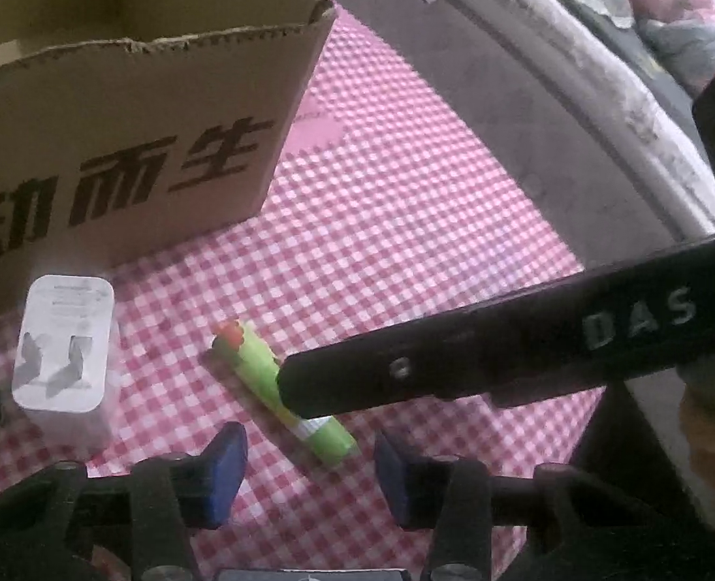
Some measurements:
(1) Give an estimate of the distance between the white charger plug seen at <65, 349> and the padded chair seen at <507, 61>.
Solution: The vector from the white charger plug seen at <65, 349> to the padded chair seen at <507, 61> has a length of 56.8 cm.
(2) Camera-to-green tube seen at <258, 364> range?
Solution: Looking through the camera, the green tube seen at <258, 364> is about 17.5 cm away.
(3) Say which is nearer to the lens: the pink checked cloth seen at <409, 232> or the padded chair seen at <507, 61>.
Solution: Between the pink checked cloth seen at <409, 232> and the padded chair seen at <507, 61>, the one more in the foreground is the pink checked cloth.
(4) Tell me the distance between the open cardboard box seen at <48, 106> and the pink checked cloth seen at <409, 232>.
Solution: Taking depth into account, the open cardboard box seen at <48, 106> and the pink checked cloth seen at <409, 232> are 18.8 cm apart.
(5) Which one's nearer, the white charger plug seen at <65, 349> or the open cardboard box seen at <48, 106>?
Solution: Looking at the white charger plug seen at <65, 349> and the open cardboard box seen at <48, 106>, the camera sits closer to the open cardboard box.
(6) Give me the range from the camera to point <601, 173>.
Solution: Point <601, 173> appears at a camera distance of 49.7 cm.
